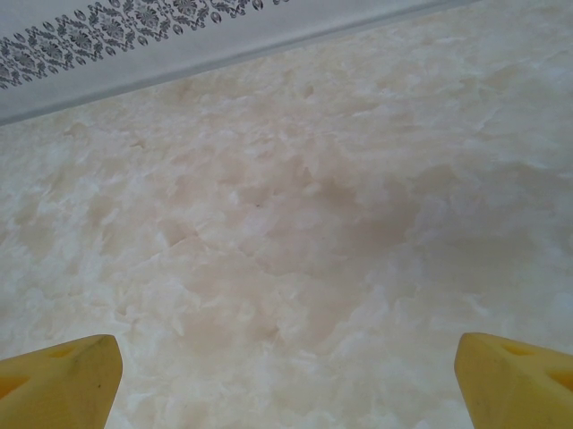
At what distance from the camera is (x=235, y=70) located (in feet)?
1.49

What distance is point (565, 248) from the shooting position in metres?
0.23

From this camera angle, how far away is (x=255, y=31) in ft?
1.51

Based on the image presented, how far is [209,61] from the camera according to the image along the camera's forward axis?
497 millimetres

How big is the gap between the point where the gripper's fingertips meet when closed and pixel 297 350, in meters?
0.17

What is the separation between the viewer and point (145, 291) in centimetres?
33.0

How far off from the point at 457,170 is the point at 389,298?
0.12 metres

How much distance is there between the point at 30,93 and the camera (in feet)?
1.96

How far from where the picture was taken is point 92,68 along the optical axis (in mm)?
541

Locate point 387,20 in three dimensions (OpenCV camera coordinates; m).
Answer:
(0.117, -0.231, 0.405)

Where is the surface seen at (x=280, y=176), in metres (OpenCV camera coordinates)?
(-0.006, -0.040, 0.339)

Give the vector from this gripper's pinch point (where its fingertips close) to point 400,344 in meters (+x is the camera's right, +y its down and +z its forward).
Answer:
(0.075, 0.049, 0.141)

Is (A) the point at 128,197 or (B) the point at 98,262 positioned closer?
(B) the point at 98,262

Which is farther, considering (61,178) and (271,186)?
(61,178)

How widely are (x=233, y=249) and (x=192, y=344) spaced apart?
0.09 m

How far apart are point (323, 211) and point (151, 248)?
17.9 centimetres

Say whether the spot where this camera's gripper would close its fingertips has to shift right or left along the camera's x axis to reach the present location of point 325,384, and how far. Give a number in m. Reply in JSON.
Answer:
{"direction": "right", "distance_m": 0.026}

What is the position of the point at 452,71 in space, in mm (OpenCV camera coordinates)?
(158, -141, 333)

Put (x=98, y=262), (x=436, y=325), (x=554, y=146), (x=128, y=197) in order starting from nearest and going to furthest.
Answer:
(x=436, y=325), (x=554, y=146), (x=98, y=262), (x=128, y=197)

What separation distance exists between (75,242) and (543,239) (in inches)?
17.55

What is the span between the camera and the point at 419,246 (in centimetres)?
26.1

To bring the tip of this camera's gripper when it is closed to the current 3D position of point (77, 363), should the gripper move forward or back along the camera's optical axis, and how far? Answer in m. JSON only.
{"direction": "back", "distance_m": 0.017}

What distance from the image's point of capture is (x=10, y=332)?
36.6 cm

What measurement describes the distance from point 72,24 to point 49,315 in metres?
0.39

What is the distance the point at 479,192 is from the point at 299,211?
0.471 ft

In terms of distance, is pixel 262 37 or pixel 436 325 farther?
pixel 262 37

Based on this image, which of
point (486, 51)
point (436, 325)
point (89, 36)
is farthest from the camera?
point (89, 36)
